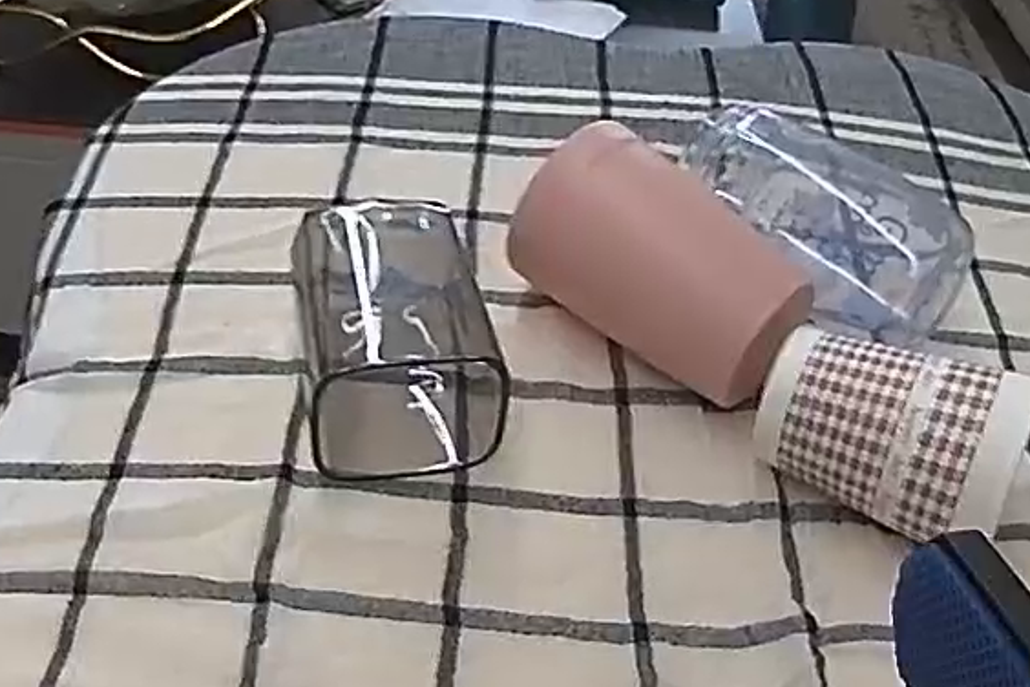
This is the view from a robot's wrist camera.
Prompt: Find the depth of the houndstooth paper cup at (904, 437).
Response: 0.344m

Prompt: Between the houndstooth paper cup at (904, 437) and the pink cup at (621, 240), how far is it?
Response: 0.129m

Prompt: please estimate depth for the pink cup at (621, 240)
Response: 0.416m

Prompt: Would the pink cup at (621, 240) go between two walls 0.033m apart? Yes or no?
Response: no

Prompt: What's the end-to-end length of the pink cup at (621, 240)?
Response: 0.112m

